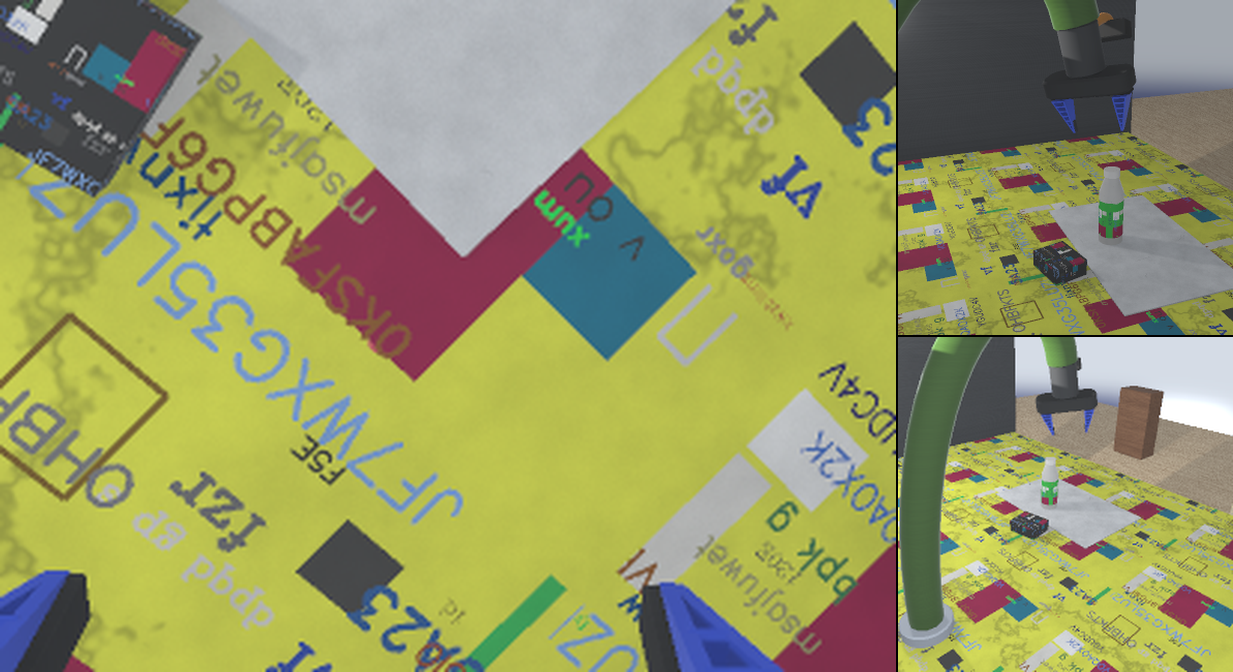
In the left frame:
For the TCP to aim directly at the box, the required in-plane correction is thirteen centimetres left and two centimetres up.
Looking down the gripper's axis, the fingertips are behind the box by twenty-four centimetres.
